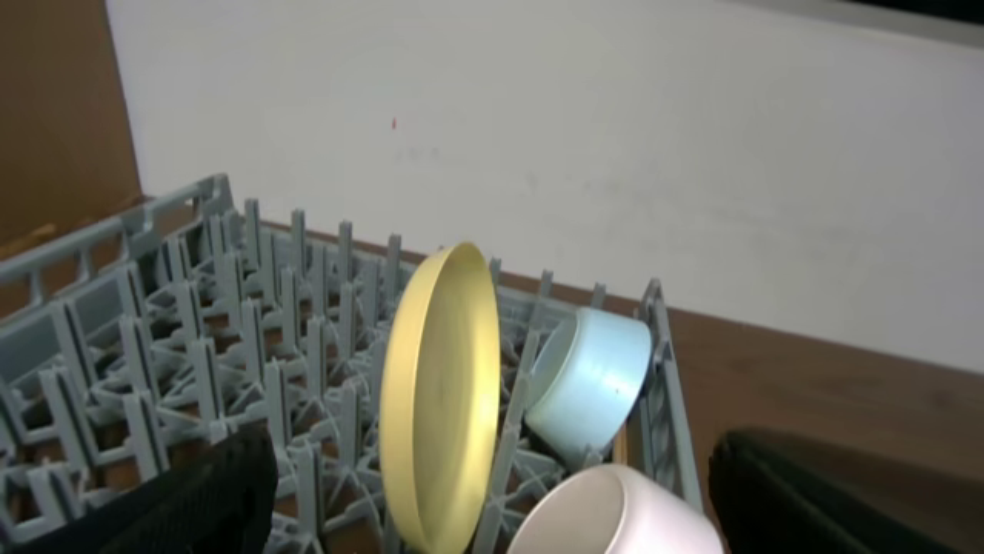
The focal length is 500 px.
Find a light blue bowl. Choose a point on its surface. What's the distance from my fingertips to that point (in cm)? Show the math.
Where the fingertips would meet: at (490, 454), depth ~ 9.5 cm
Light blue bowl: at (592, 362), depth ~ 33.6 cm
Ahead = object depth - fingertip depth = 33.6 - 9.5 = 24.1 cm
Right of the fingertips ~ 6.6 cm
Down from the fingertips ~ 2.3 cm
Straight-line distance = sqrt(ahead**2 + right**2 + down**2) = sqrt(24.1**2 + 6.6**2 + 2.3**2) = 25.1 cm
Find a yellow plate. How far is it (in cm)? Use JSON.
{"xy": [438, 402], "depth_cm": 32.4}
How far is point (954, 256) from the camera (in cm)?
58.6
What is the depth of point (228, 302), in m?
0.474
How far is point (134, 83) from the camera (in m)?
0.628
